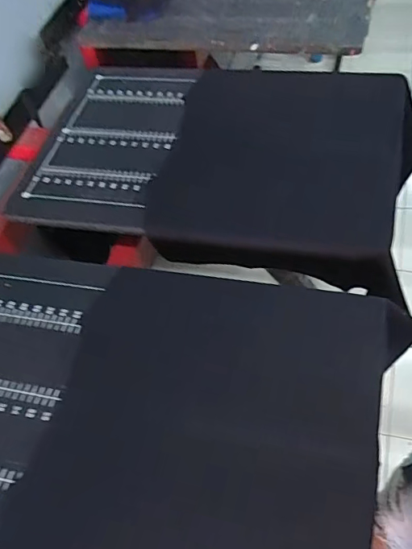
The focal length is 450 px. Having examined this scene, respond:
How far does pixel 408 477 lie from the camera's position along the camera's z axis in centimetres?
56.8

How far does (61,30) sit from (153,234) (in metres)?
0.77

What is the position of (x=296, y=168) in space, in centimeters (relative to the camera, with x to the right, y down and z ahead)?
(18.8, -21.1, 94.5)

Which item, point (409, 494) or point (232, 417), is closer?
point (232, 417)

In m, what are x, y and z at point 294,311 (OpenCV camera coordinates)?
(0.116, 0.050, 0.574)

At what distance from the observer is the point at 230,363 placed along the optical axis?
0.57 meters

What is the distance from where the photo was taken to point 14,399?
21.52 inches

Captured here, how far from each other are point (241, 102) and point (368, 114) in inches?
9.37

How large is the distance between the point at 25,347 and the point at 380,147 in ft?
2.42

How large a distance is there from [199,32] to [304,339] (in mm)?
709

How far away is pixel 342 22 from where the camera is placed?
0.90 m

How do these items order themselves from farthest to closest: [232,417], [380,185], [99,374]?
[380,185]
[99,374]
[232,417]

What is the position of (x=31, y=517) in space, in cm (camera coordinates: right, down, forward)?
(-17.9, 25.1, 45.4)

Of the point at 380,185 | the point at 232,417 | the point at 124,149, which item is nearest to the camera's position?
the point at 232,417

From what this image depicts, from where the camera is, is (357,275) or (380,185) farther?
(380,185)

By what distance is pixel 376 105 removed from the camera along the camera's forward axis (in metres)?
0.85

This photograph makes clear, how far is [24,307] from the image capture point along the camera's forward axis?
0.63 meters

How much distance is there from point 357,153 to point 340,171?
1.91 inches

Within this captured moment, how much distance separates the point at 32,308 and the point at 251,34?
0.71 m

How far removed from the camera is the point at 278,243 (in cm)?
62.9

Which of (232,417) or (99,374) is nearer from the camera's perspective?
(232,417)

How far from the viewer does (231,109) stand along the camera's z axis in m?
0.89

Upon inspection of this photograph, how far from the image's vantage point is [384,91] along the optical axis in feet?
2.71
